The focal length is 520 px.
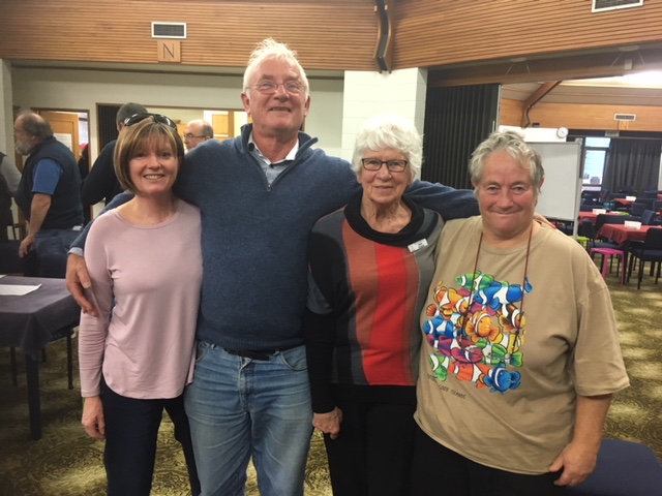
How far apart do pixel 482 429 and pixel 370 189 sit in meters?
0.77

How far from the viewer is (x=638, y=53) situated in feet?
16.1

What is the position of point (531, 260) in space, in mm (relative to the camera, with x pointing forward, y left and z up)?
(1434, -553, -36)

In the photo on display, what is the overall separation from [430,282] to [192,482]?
1179 mm

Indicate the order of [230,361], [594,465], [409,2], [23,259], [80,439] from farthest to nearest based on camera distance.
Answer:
[409,2] → [23,259] → [80,439] → [230,361] → [594,465]

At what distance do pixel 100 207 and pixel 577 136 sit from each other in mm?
11106

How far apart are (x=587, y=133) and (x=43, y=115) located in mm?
11978

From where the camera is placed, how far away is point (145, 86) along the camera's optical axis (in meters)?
7.55

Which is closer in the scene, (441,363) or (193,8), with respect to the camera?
(441,363)

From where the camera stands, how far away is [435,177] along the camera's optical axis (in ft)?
22.5

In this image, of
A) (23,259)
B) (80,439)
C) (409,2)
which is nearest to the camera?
(80,439)

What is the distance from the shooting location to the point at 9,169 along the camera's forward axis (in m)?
5.17

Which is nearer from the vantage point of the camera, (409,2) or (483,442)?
(483,442)

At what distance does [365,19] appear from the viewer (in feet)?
21.0

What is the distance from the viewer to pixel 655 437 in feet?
10.8

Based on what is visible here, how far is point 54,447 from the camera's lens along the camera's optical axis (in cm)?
295

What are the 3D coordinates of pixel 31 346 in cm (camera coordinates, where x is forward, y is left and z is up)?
(277, 160, -53)

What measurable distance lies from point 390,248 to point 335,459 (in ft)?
2.44

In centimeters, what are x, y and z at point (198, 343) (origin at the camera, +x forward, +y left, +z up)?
(177, 45, -33)

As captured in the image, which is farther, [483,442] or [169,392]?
[169,392]

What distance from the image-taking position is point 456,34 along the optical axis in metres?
5.80

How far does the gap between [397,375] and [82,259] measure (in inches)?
43.3

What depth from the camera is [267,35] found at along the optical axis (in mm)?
6625
